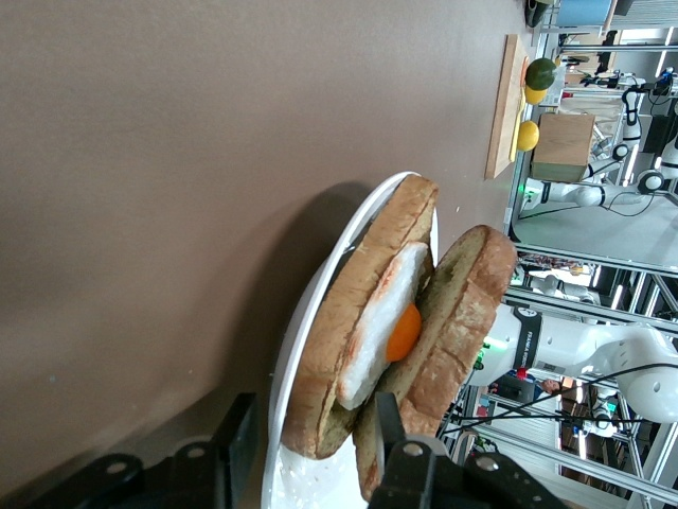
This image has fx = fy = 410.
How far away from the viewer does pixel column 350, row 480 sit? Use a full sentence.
From the viewpoint of this photo, pixel column 350, row 480 is 27 cm away.

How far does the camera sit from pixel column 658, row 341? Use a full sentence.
From the lens, pixel column 658, row 341 is about 76 cm away.

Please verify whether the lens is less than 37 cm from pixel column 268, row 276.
yes

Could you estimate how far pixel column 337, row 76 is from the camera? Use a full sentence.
Pixel column 337, row 76 has a depth from the camera of 19 cm.

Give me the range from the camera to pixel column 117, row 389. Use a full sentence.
Pixel column 117, row 389 lies at roughly 11 cm from the camera.

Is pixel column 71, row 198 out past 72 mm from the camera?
yes

